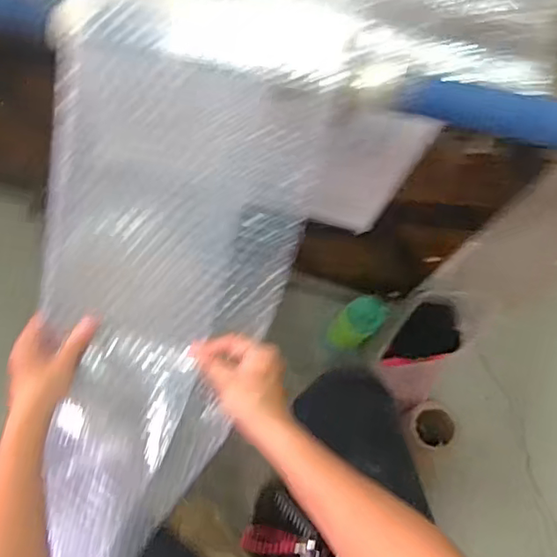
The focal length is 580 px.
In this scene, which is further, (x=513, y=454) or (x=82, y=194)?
(x=513, y=454)

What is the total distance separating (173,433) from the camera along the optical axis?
54.7 centimetres

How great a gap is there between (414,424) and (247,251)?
71.9cm

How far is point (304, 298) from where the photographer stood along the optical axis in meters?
1.349

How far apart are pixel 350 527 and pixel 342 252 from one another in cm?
59.1

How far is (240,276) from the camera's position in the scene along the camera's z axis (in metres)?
0.542

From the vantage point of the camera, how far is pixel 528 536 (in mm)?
1173

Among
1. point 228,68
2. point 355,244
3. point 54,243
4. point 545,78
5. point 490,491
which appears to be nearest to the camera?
point 228,68

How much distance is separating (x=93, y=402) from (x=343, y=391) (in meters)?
0.305

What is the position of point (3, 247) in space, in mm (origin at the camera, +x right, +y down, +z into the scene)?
(-634, -70, 1256)

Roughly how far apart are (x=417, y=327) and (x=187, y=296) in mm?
643

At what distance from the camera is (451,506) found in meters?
1.208

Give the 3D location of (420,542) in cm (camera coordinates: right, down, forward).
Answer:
(9.9, 18.9, 42.2)

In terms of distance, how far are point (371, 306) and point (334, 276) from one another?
0.098 m

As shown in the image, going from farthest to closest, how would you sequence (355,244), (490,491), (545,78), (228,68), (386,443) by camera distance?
(490,491)
(355,244)
(386,443)
(545,78)
(228,68)

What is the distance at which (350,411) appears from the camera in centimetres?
69.8

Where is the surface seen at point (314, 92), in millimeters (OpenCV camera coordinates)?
(26, -146, 467)

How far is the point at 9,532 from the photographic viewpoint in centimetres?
39.6

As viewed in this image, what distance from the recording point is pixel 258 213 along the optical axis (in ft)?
1.697

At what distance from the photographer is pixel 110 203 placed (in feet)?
1.718

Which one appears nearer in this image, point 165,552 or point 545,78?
point 165,552

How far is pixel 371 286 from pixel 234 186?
22.68 inches

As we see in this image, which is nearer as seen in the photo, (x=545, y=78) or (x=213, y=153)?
(x=213, y=153)
